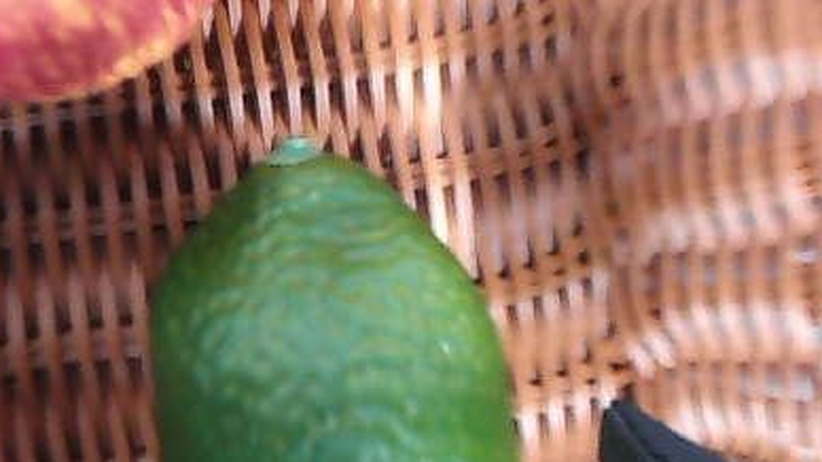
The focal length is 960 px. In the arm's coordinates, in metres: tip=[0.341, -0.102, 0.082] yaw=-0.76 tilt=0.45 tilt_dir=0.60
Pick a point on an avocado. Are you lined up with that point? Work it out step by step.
Avocado: at (335, 433)
Going straight down, the gripper lands at: (305, 434)
Error right in the picture ≈ 0.004 m
Error up in the picture ≈ 0.001 m
Picture right, in the arm's axes = (cos(yaw), sin(yaw)) = (cos(-0.76), sin(-0.76)) = (0.725, -0.689)
Picture up, in the arm's axes = (-sin(yaw), cos(yaw)) = (0.689, 0.725)
Move = error right * picture right + error up * picture up = 0.004 * (0.725, -0.689) + 0.001 * (0.689, 0.725) = (0.004, -0.002) m
New position = tip + move = (0.341, -0.102) + (0.004, -0.002) = (0.345, -0.104) m
Distance to move = sqrt(0.004^2 + (-0.002)^2) = 0.004 m
Lined up (within 0.02 m)? 0.004 < 0.02, so yes
